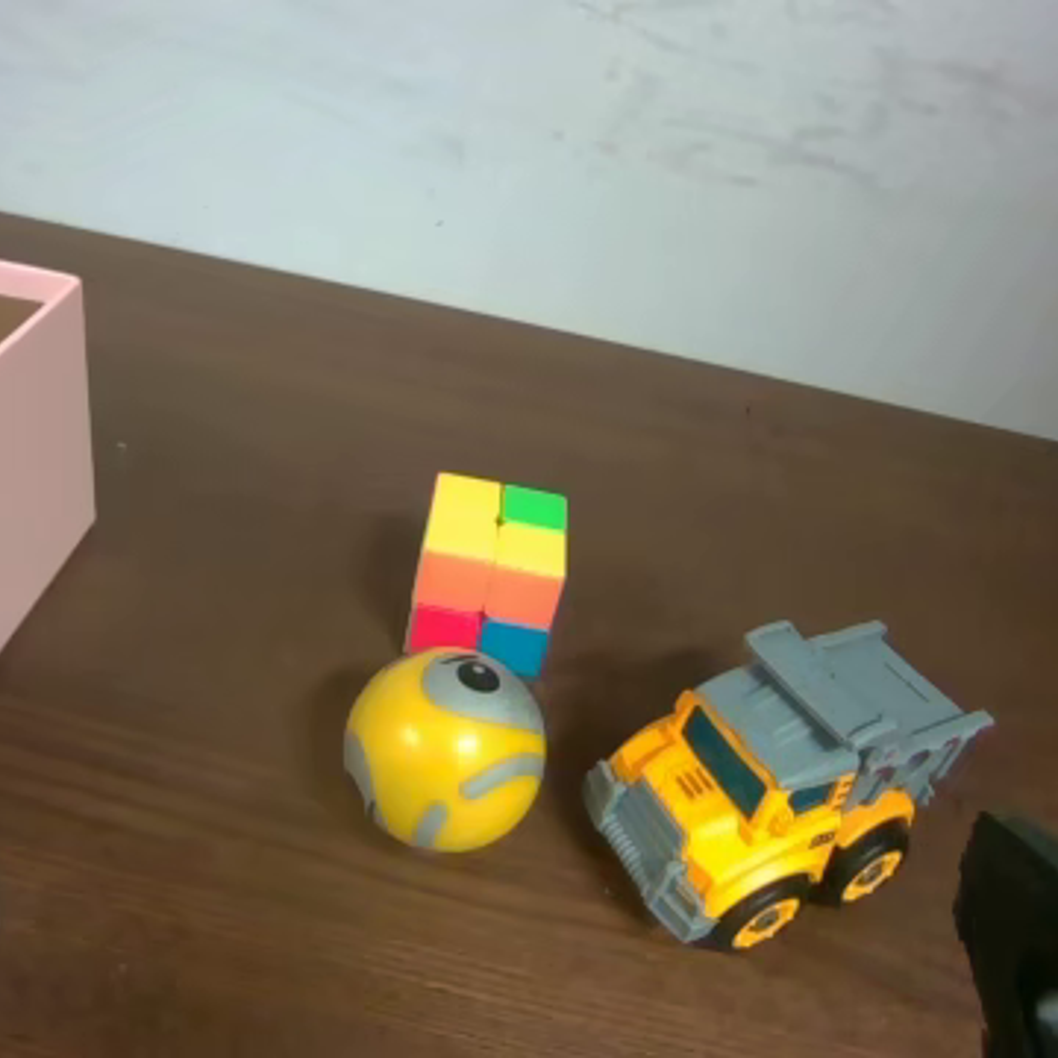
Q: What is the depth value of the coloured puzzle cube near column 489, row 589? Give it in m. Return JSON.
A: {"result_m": 0.324}
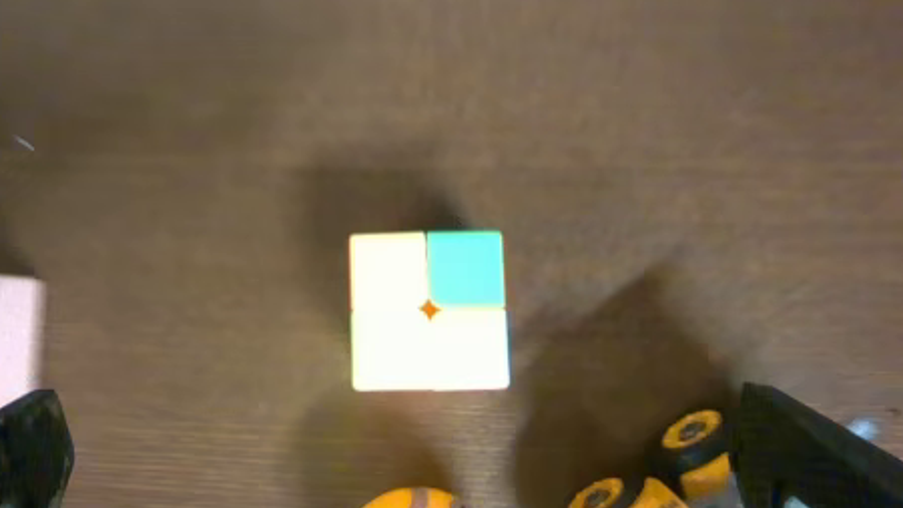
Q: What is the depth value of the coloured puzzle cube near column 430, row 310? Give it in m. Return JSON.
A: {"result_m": 0.209}
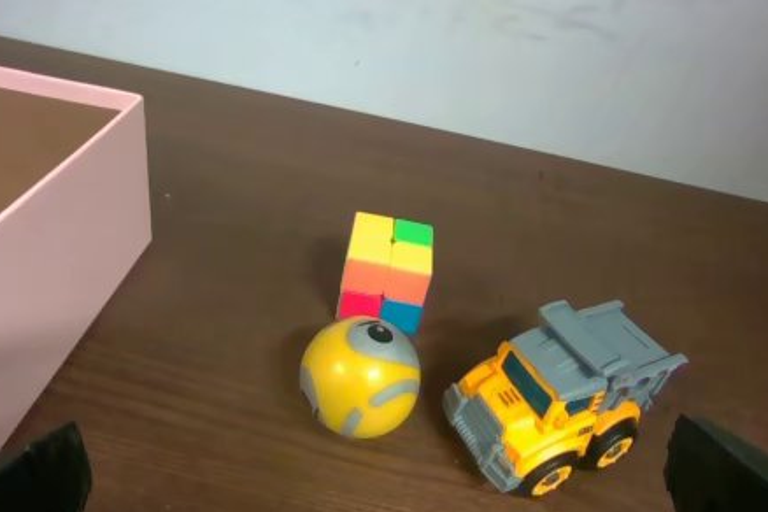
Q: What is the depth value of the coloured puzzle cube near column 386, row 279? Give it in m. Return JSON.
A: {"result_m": 0.324}
